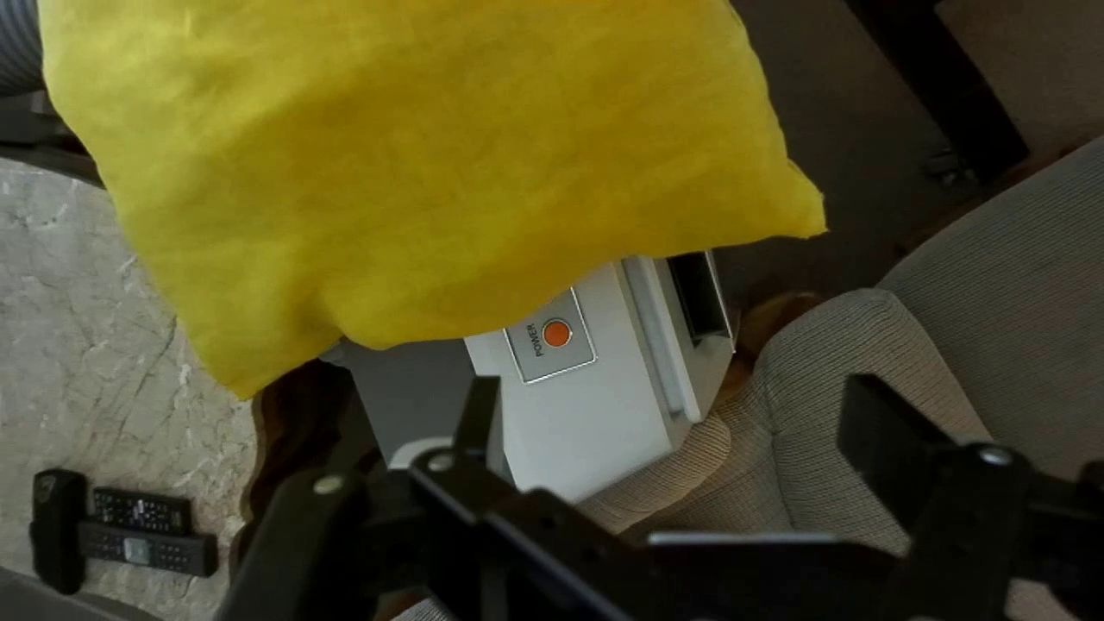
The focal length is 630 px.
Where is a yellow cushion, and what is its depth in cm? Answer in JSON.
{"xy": [431, 172], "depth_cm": 25.0}
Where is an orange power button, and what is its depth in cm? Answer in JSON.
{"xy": [557, 333], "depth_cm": 38.2}
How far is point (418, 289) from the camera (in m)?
0.283
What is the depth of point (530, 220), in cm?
25.9
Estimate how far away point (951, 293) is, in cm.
75.6
